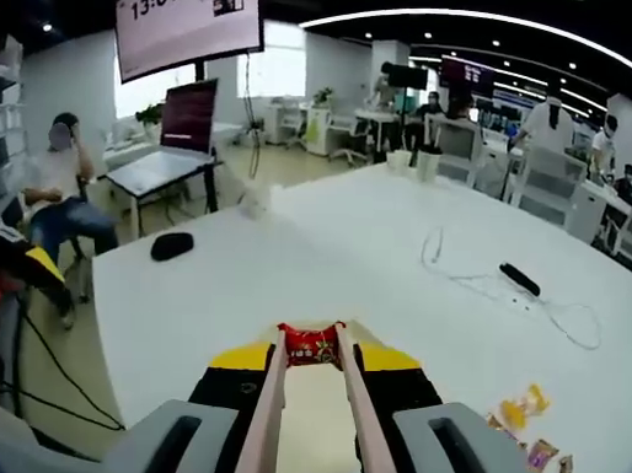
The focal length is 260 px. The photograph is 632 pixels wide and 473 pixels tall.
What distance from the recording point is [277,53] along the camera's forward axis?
4.12 meters

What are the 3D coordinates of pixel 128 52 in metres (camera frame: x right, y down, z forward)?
(-0.625, -0.600, 0.524)

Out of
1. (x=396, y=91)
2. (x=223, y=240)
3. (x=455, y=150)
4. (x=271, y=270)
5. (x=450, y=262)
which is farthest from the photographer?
(x=396, y=91)

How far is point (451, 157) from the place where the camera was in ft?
5.70

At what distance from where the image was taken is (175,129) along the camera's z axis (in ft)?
2.41

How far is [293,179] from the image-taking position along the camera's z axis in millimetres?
3069

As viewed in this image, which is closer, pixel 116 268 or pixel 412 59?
pixel 116 268

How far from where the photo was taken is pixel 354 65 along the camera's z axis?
524.7 cm

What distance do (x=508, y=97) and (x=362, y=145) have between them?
4213 millimetres

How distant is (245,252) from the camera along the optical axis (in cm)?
51.2

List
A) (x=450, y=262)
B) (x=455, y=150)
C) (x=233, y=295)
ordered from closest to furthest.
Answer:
(x=233, y=295) < (x=450, y=262) < (x=455, y=150)

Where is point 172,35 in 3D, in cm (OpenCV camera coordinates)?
(-40.3, -55.6, 47.8)

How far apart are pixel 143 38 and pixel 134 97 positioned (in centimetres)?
353.0

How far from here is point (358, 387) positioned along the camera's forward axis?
7.0 cm

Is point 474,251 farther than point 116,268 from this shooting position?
Yes

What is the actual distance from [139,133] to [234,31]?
1.88 meters

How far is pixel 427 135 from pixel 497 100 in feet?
15.66

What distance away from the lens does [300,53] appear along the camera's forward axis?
4384mm

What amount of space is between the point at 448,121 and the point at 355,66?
4.93 metres

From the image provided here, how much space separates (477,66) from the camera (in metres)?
1.85

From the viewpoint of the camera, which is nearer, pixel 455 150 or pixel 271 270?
pixel 271 270

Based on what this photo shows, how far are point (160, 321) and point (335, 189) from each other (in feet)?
2.06

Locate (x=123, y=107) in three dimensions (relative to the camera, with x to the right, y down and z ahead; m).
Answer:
(-2.918, -1.906, 2.767)
